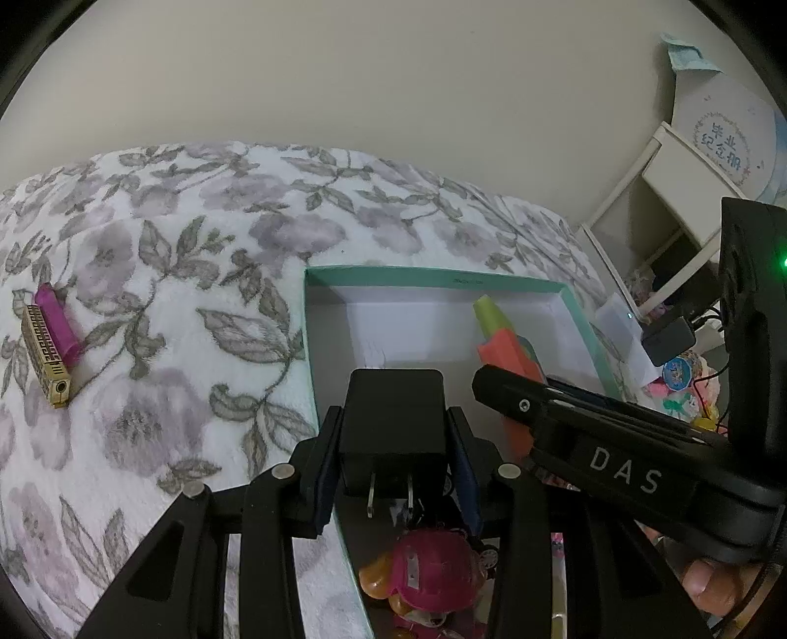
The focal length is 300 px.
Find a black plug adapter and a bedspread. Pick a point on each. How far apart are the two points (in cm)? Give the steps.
Black plug adapter: at (392, 438), depth: about 9.4 cm
Bedspread: at (173, 253), depth: about 16.2 cm
Difference across the image: about 17.5 cm
Depth difference = 16.2 - 9.4 = 6.8 cm
Distance = sqrt(difference across the image^2 + depth difference^2) = sqrt(17.5^2 + 6.8^2) = 18.8 cm
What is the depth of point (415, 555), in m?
0.08
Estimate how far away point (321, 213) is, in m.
0.23
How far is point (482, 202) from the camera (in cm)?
33.1
